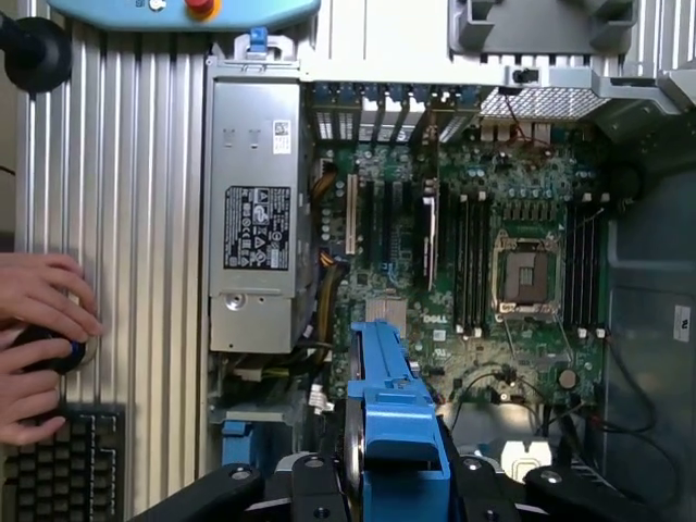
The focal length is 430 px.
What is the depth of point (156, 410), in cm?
50.3
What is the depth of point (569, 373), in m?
0.48
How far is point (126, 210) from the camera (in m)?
0.50
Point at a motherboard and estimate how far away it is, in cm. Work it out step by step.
Position in the image: (470, 241)
Edge pixels: (463, 140), (463, 389)
Size in pixels = 389 - 140 = 249 px
True size: about 27.9 cm
Distance from the camera = focal length * true size / size in pixels = 430 * 27.9 / 249 = 48.2 cm
